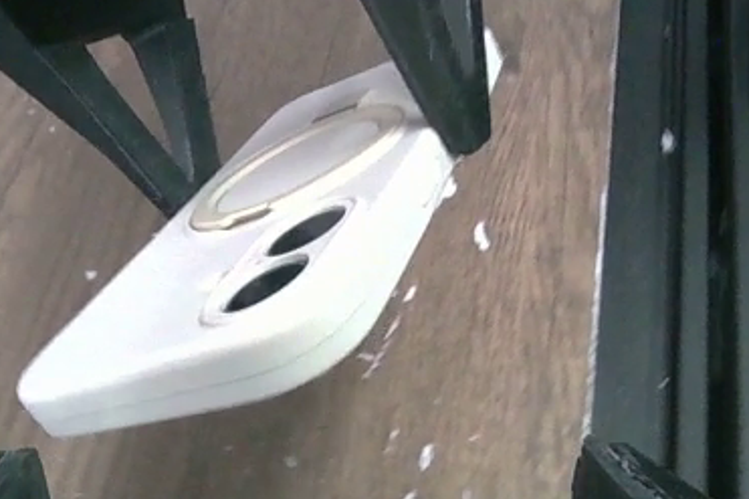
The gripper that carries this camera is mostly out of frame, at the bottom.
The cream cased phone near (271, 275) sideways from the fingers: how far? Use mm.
left: 6 mm
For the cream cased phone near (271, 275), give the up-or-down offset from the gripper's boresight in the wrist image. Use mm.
up: 7 mm
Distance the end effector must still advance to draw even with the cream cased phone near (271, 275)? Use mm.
roughly 41 mm
